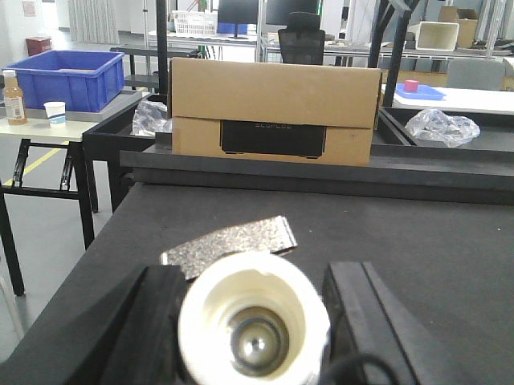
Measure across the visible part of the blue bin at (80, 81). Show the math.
Real size ≈ 42.0 cm
Endpoints: (18, 81), (124, 81)
Size in the image = 124 - 18 = 106 px
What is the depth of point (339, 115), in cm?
88.2
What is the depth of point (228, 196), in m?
0.900
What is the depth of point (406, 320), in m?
0.082
